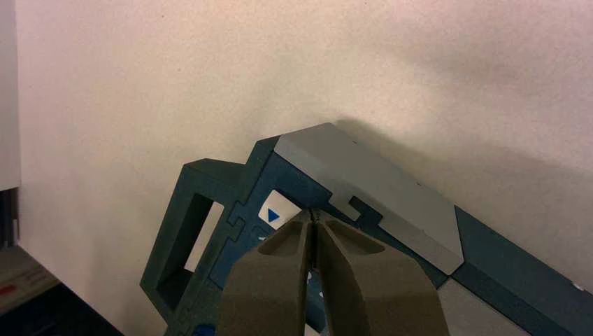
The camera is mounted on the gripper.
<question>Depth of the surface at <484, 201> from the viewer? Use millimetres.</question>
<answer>The depth is 195 millimetres.</answer>
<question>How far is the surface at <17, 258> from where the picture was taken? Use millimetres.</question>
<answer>1366 millimetres, roughly.</answer>
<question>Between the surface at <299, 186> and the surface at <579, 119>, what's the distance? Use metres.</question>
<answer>The distance is about 0.164 metres.</answer>
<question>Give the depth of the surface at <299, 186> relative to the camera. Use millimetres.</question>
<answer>Looks like 150 millimetres.</answer>
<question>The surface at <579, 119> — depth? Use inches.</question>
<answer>The depth is 6.6 inches.</answer>
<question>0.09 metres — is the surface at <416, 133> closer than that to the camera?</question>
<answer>no</answer>
